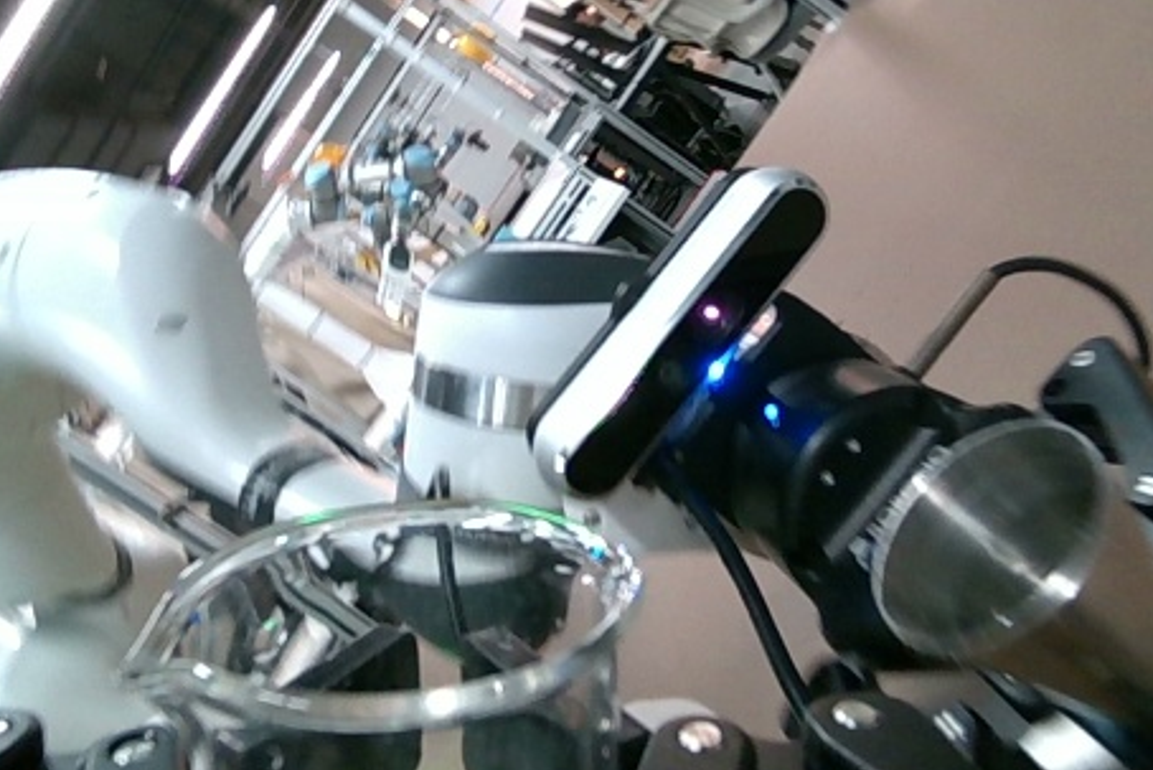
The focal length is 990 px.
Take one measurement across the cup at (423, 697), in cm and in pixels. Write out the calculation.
Actual size ≈ 5.0 cm
Edges: (151, 697), (615, 697)
Apparent size = 615 - 151 = 464 px
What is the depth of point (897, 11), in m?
1.144
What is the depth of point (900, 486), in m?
0.210
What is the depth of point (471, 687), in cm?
10.3
